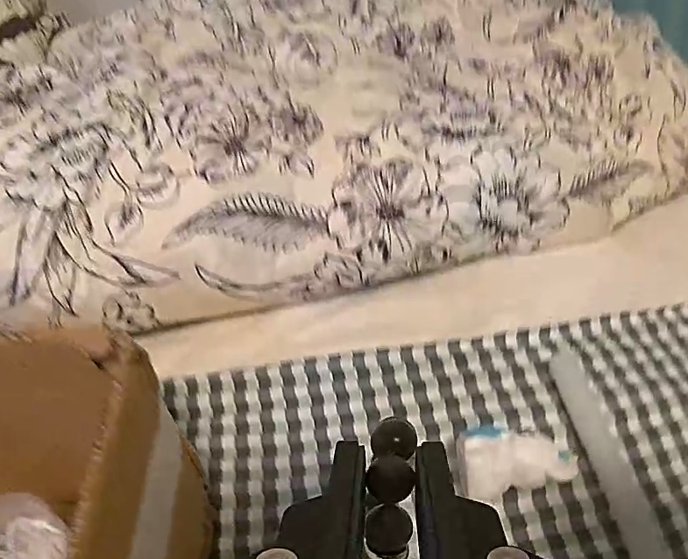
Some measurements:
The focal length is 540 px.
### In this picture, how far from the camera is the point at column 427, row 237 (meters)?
The point at column 427, row 237 sits about 0.465 m away.

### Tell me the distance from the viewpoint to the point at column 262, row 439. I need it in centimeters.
Close to 36.9 cm.

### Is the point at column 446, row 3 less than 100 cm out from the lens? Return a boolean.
True

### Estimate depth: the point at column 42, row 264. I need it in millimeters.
Depth: 410 mm.

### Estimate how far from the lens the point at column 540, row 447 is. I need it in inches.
11.5 in.

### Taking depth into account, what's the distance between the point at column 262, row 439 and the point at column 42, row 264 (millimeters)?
The distance is about 240 mm.

